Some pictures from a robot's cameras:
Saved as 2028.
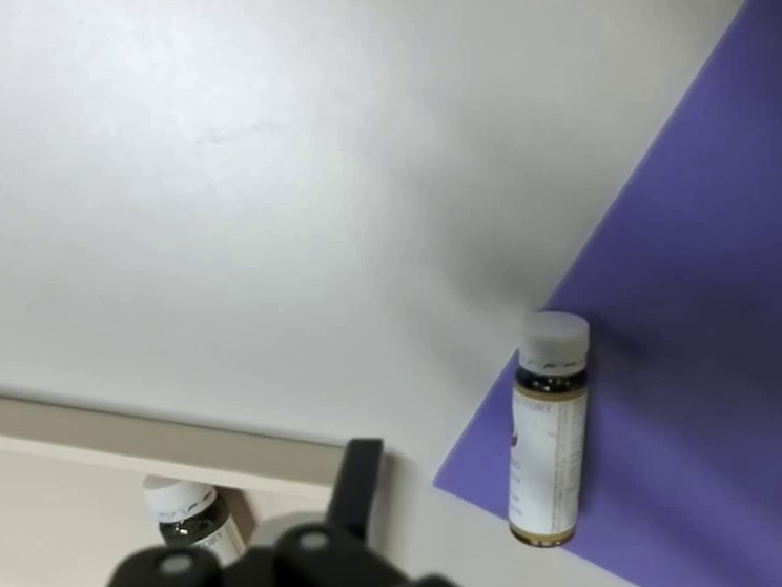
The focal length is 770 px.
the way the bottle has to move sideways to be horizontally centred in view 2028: left.
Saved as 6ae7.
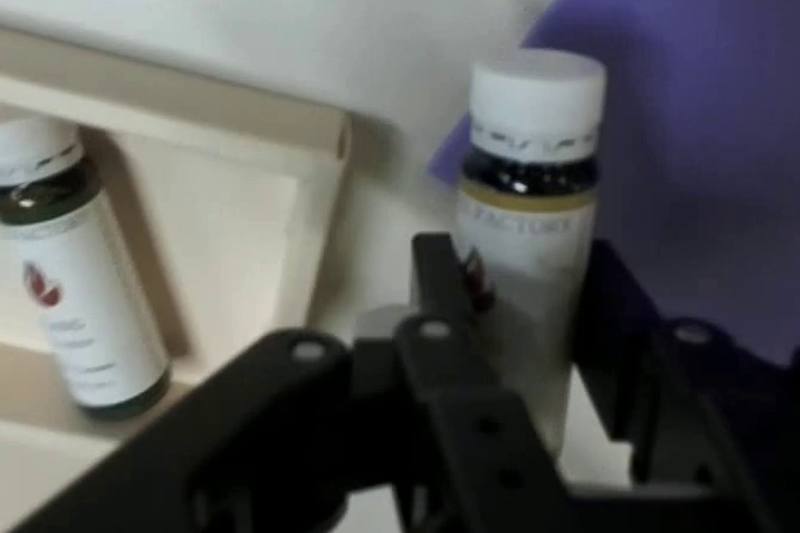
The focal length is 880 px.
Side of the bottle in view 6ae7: left.
